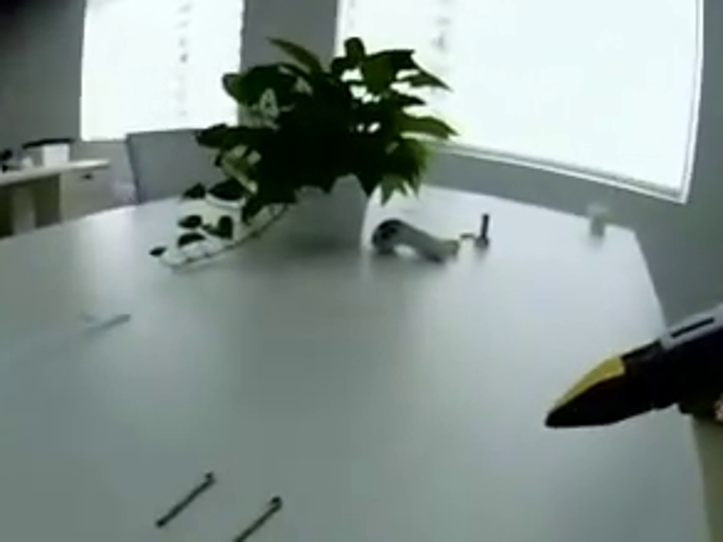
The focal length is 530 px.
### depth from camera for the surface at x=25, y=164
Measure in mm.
The range from the camera to the surface at x=25, y=164 is 3091 millimetres.

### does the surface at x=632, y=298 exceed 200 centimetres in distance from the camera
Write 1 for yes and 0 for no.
0

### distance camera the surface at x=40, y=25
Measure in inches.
From where the picture was taken, the surface at x=40, y=25 is about 151.1 inches away.

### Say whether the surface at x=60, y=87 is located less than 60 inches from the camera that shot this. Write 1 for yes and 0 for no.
0

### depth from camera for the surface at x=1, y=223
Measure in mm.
The surface at x=1, y=223 lies at roughly 3209 millimetres from the camera.

